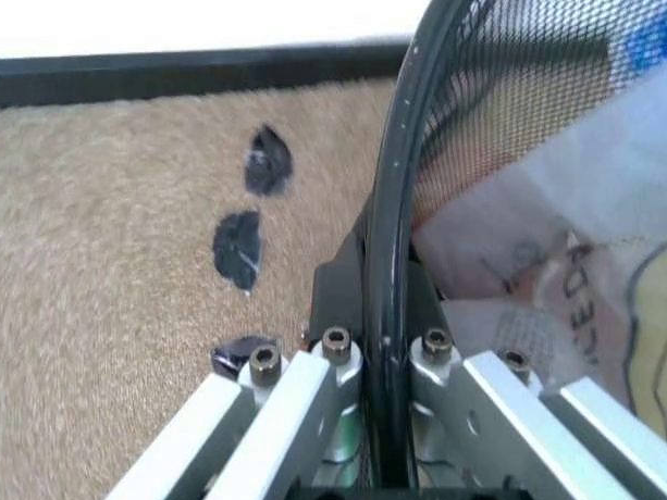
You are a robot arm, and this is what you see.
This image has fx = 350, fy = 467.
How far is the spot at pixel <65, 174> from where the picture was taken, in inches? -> 13.7 inches
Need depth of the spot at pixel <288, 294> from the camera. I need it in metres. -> 0.374 metres
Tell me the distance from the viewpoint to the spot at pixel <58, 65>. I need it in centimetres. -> 32.2 centimetres
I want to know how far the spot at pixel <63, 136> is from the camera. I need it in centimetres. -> 35.2 centimetres
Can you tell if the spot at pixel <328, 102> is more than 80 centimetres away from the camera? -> no
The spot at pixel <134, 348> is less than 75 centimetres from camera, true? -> yes
